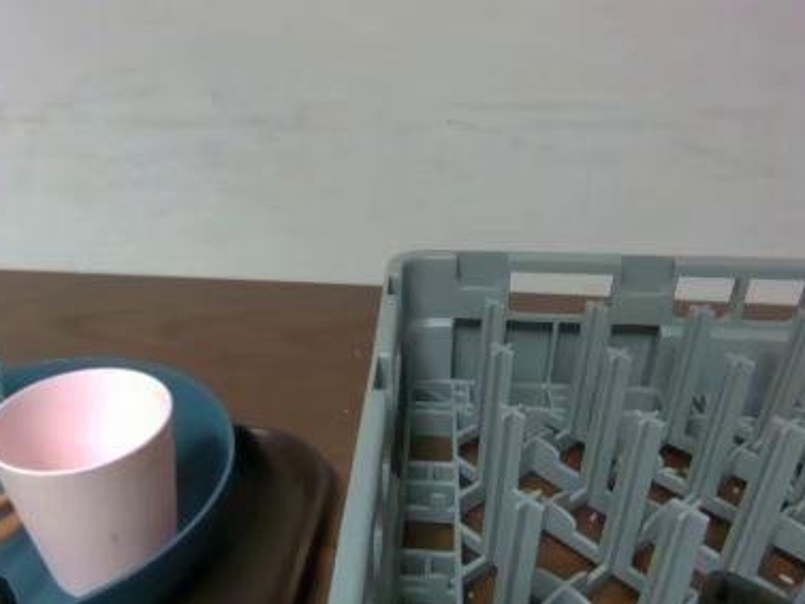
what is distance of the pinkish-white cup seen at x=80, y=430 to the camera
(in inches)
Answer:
12.3
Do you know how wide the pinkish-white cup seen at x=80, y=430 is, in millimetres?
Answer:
67
